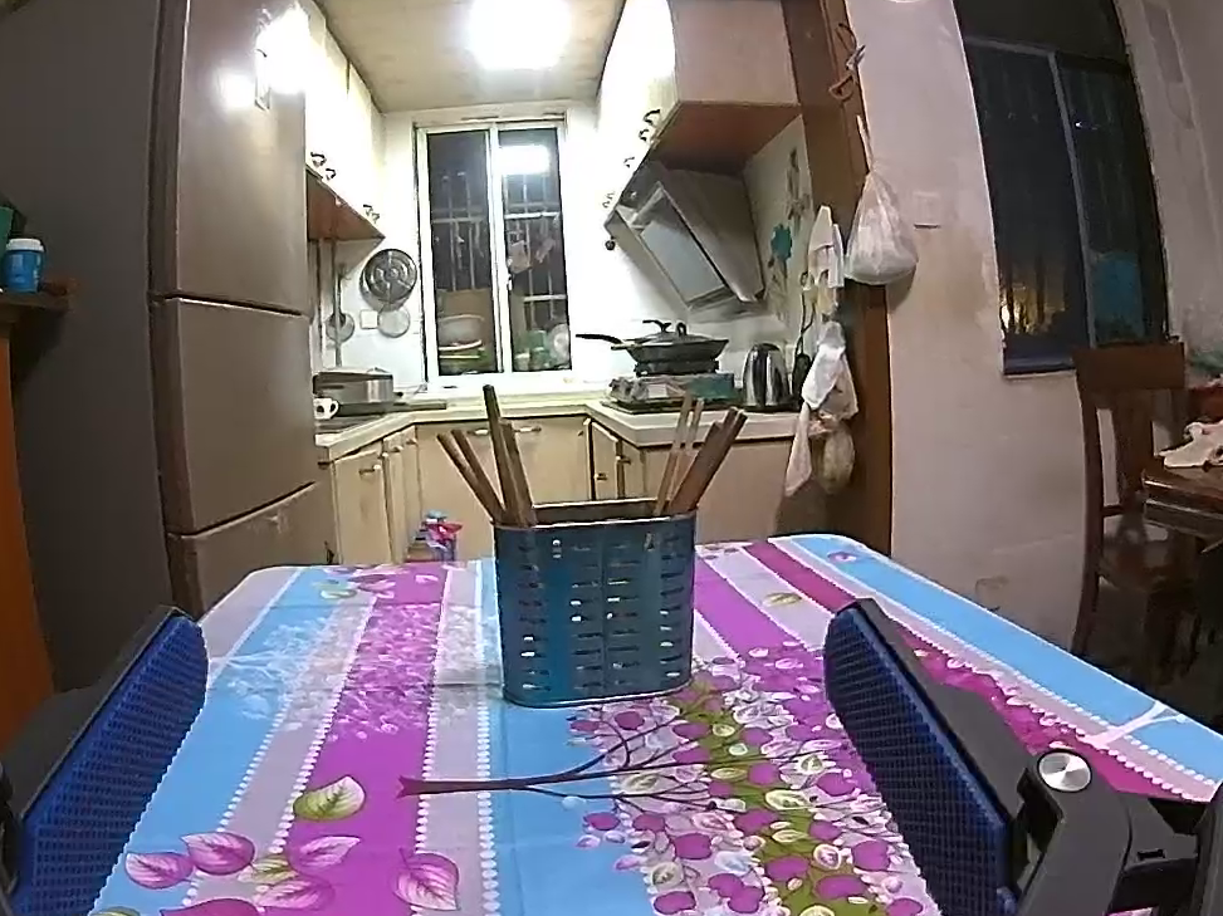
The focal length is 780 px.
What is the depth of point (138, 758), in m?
0.089
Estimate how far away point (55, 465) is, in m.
1.061
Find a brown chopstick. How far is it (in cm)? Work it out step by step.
Pixel: (719, 441)
Opposite edges: (678, 513), (738, 410)
Span in pixels = √((738 − 678)² + (513 − 410)²) = 119 px
Actual span ≈ 8.7 cm
Distance = focal length × actual span ÷ span in pixels = 780 × 8.7 ÷ 119 = 57.0 cm
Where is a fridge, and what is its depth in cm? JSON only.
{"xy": [126, 107], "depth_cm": 104.7}
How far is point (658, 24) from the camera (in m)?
2.100
